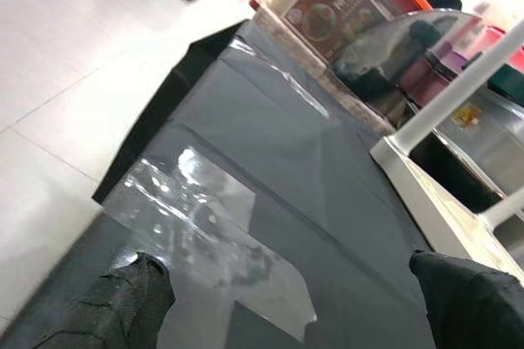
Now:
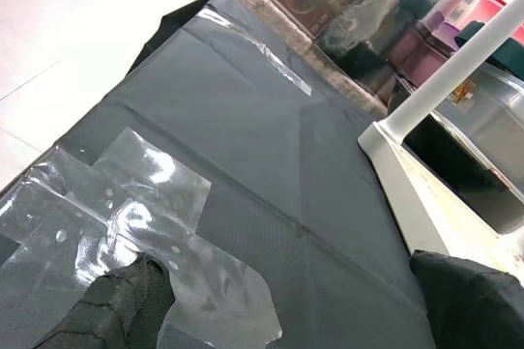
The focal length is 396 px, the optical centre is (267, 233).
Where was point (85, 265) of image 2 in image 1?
[172, 253]
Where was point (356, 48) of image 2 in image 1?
[368, 74]
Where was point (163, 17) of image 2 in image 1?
[191, 45]
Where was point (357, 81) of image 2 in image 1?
[367, 104]
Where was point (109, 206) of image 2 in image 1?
[186, 208]
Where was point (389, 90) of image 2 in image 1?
[398, 113]
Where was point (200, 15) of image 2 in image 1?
[232, 46]
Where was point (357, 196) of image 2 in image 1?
[372, 211]
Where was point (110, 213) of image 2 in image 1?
[187, 213]
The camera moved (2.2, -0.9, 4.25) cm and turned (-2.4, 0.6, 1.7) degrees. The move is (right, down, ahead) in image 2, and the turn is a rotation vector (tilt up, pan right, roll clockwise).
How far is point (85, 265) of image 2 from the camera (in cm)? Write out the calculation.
In image 1: (172, 253)
Lens distortion: small
With the camera's turn undone = (172, 253) rotated by (2.4, -0.6, -1.7) degrees = (168, 239)
Shift in x = 168 - 85 = 83 px
Pixels from centre = 168 - 267 = -99 px
Depth = (focal length * move right - pixels from centre * move ahead) / shift = (396 * 2.2 - (-99) * 4.25) / 83 = (871.2 - (-420.75)) / 83 = 1291.95 / 83 = 15.6 cm
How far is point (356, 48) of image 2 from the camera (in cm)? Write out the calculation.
In image 1: (368, 74)
Lens distortion: small
With the camera's turn undone = (368, 74) rotated by (2.4, -0.6, -1.7) degrees = (360, 52)
Shift in x = 360 - 356 = 4 px, too small to triangulate
Estimated depth ~ 105.4 cm
